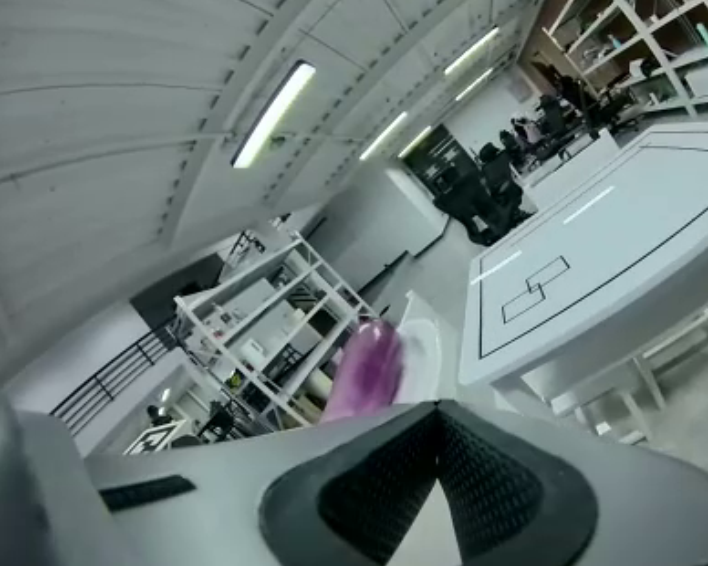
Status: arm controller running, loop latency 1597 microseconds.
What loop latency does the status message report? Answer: The reported loop latency is 1597 microseconds.
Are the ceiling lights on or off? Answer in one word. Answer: On
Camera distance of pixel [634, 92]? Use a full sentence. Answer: In this image, the depth of pixel [634, 92] is roughly 1.89 meters.
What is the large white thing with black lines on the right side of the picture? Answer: It is a white table with black lines marked on its top.
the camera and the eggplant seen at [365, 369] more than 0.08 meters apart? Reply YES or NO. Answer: YES
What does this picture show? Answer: A tilted wrist-camera view of a workshop or office space, with a gripper at the bottom, a blurry purple object just beyond it, a white table with black line markings, shelves and office chairs.
